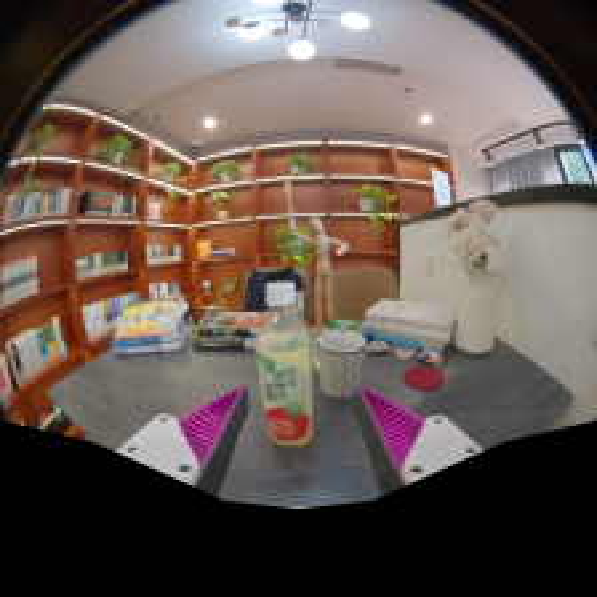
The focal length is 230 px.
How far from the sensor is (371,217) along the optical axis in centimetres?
242.1

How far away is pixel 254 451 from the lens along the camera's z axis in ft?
0.82

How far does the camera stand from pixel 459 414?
0.869 ft

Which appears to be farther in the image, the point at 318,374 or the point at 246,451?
the point at 318,374

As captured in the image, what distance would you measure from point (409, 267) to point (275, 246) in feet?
5.66

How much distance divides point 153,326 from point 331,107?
2335mm

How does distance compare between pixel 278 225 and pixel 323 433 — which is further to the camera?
pixel 278 225

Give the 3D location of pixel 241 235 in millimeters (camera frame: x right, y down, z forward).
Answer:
(-720, -749, 2722)

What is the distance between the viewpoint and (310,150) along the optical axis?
2354 millimetres

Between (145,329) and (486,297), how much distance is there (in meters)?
0.91

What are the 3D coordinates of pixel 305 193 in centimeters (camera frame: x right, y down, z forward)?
(5.8, -118.6, 247.7)

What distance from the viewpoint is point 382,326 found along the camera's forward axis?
56.6cm

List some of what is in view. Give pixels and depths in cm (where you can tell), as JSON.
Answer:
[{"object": "grey table", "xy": [161, 387], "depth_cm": 38.4}, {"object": "clear plastic bottle", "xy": [286, 387]}, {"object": "pale patterned cup", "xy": [342, 363], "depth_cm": 35.0}]

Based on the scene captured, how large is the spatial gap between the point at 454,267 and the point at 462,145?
100.55 inches

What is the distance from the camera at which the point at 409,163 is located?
7.422ft

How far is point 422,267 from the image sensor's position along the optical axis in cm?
108.2

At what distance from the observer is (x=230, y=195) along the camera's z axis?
259.8 cm

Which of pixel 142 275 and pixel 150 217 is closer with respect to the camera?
pixel 142 275
